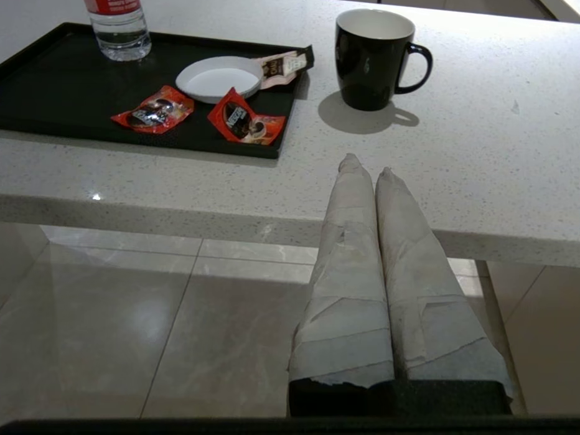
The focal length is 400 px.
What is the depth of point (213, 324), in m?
1.17
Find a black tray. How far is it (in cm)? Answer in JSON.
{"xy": [57, 93], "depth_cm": 45.2}
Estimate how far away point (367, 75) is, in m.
0.45
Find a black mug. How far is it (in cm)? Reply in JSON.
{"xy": [374, 56], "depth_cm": 42.7}
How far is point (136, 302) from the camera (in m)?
1.19
